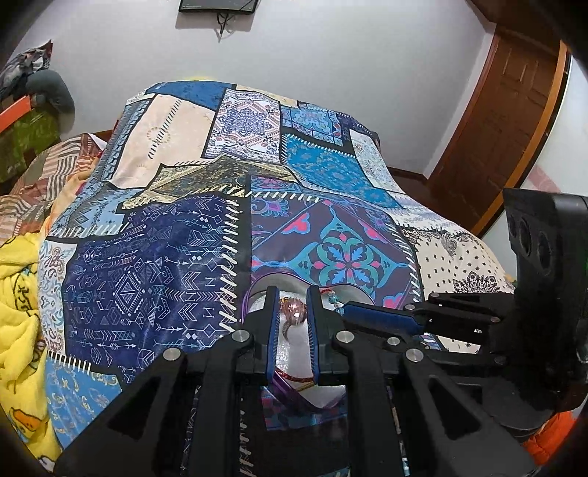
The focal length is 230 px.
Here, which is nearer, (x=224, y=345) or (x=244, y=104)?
(x=224, y=345)

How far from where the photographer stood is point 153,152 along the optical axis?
1.123 feet

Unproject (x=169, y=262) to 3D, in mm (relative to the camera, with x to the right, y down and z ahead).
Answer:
(-101, 21, 161)

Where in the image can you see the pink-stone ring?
[294,311]

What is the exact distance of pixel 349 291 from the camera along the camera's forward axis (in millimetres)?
170

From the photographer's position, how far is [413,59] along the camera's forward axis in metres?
1.080

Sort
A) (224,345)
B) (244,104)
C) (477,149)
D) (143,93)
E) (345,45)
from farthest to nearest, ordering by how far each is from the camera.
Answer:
(477,149)
(345,45)
(244,104)
(143,93)
(224,345)

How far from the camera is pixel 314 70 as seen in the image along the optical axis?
109.6cm

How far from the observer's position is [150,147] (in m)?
0.342

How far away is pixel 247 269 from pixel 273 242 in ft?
0.120

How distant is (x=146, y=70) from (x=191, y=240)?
4.376 feet

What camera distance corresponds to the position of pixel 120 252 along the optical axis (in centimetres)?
16.4

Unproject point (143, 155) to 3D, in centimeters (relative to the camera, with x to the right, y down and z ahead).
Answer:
(-27.9, -14.9, 32.6)

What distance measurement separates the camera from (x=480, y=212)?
1.399 m

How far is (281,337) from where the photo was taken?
0.139 metres

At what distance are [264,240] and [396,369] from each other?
0.162m

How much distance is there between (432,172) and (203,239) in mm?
2335

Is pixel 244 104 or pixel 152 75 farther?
pixel 152 75
